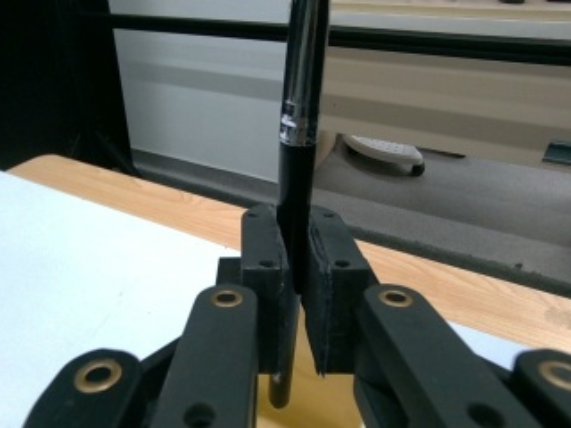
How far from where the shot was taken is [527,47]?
80.2cm

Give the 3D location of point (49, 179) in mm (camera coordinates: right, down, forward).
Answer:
(-336, -50, 523)

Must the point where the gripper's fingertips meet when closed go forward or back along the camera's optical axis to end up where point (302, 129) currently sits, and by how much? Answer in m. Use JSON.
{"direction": "back", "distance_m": 0.027}

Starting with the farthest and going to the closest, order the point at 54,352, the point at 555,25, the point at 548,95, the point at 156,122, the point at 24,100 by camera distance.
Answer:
the point at 156,122 → the point at 24,100 → the point at 548,95 → the point at 555,25 → the point at 54,352

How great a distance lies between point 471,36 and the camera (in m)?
0.842

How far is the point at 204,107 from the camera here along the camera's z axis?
1.564 metres

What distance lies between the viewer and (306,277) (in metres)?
0.096

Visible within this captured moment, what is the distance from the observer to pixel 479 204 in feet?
5.390

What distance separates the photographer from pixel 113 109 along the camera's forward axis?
141.0 cm

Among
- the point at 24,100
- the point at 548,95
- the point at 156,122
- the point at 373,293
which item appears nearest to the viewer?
the point at 373,293

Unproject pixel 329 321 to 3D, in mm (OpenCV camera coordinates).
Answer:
(9, 22, 80)

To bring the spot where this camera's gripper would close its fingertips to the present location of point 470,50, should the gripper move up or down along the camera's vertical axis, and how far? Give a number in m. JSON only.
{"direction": "up", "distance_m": 0.349}

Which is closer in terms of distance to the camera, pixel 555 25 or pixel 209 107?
pixel 555 25

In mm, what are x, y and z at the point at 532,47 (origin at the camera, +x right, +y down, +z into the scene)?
(483, -328, 798)

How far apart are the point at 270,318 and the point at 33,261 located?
0.362 metres

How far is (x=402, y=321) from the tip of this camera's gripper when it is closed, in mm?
53

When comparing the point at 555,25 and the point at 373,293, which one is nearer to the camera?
the point at 373,293

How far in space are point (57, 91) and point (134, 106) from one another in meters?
0.405

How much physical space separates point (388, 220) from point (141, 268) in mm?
1298

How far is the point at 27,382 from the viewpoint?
0.249m

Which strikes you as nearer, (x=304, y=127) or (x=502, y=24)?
(x=304, y=127)

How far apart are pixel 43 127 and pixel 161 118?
495 mm

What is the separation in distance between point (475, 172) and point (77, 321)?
1.920 m

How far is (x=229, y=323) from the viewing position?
0.063 metres

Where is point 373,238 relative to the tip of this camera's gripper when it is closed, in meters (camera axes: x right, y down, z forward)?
(0.315, 0.080, 1.317)

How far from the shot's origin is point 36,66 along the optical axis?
1232mm
